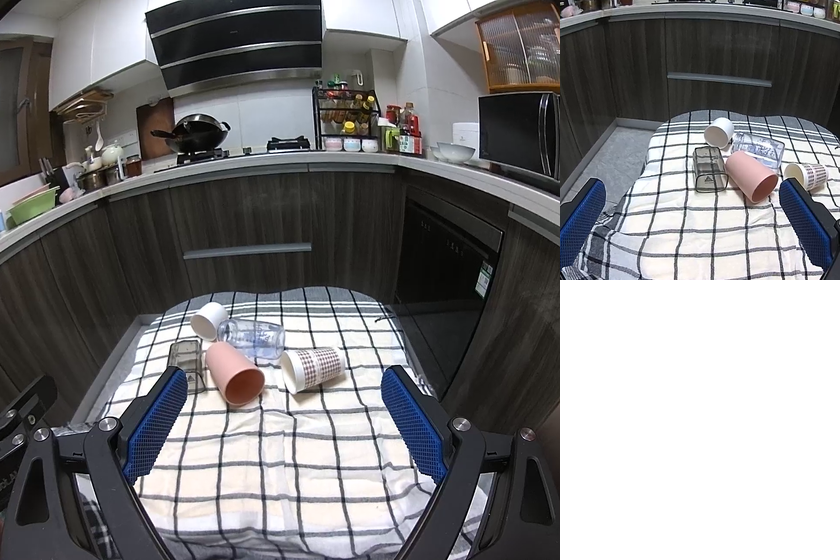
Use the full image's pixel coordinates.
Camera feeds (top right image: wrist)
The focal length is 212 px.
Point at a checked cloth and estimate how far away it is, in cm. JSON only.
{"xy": [711, 248], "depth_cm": 32.0}
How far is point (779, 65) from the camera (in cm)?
104.4
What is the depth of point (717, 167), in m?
0.47
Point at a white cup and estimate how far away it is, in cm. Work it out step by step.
Pixel: (718, 132)
Edges: (706, 127), (732, 136)
Span in pixels = √((732 − 706)² + (136 − 127)²) = 28 px
Real span ≈ 7.1 cm
Depth = focal length × real span / span in pixels = 212 × 7.1 / 28 = 53.8 cm
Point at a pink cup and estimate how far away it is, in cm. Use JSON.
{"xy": [751, 175], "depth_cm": 39.2}
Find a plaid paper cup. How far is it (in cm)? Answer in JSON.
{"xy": [808, 175], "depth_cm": 38.3}
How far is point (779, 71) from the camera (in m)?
1.06
